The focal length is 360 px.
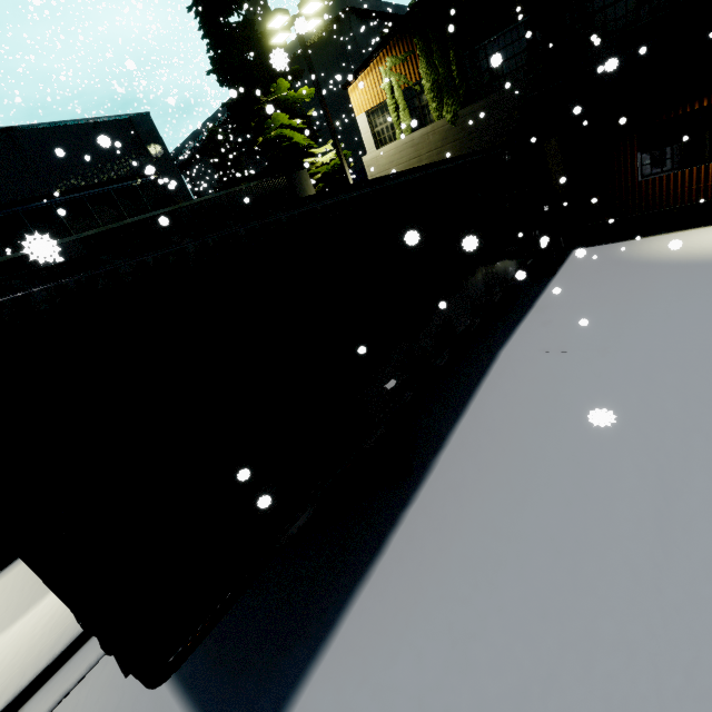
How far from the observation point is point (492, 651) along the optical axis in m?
3.20

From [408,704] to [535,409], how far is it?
410 centimetres

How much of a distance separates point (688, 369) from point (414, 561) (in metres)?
4.85

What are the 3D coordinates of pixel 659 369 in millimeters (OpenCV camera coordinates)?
(4624, 212, 5430)

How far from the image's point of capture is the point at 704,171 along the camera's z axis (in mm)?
10227

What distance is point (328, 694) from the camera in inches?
132

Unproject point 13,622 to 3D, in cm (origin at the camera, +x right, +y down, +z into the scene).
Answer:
(-508, 396, 529)

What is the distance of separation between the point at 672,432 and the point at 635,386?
1.02 m

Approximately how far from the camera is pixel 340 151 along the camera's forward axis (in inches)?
584

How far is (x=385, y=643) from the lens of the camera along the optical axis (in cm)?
355

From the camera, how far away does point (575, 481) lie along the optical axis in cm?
433

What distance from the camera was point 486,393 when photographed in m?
6.42

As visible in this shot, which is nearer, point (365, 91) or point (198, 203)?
point (198, 203)

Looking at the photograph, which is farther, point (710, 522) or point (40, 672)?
point (40, 672)

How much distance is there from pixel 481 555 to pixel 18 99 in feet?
65.5

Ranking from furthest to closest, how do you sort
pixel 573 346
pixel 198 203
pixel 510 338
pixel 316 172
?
pixel 316 172 → pixel 198 203 → pixel 510 338 → pixel 573 346

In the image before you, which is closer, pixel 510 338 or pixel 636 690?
pixel 636 690

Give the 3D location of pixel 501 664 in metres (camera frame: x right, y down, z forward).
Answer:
(1.26, 2.69, 3.10)

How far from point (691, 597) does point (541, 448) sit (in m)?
2.07

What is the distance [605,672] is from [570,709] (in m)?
0.41

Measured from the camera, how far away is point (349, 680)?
3.39 metres

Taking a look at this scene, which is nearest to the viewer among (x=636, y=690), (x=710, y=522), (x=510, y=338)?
(x=636, y=690)

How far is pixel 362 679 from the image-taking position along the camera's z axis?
3361mm
